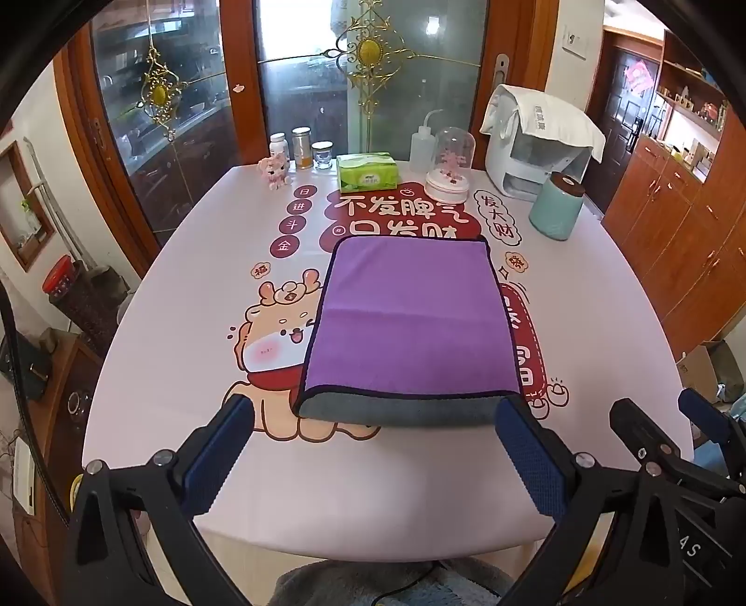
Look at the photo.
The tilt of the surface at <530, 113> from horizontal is 51°.
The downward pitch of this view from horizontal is 52°.
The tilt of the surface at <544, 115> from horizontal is 49°.
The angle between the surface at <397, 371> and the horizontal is 1°.
